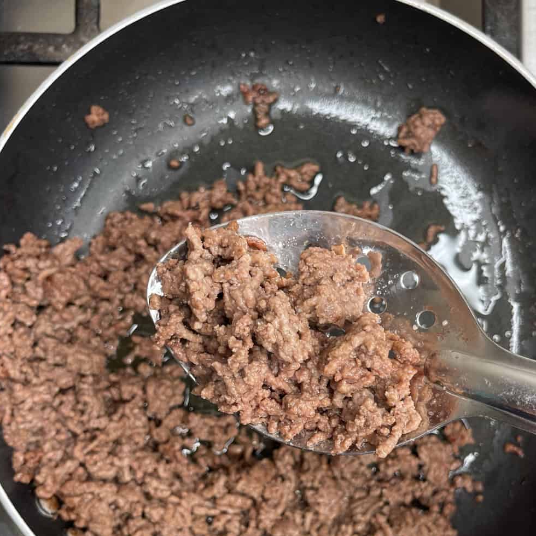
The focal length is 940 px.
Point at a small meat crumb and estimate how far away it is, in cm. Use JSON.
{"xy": [258, 102], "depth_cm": 41.0}
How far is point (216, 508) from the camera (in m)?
0.381
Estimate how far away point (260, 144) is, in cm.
41.2
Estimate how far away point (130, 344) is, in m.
0.395
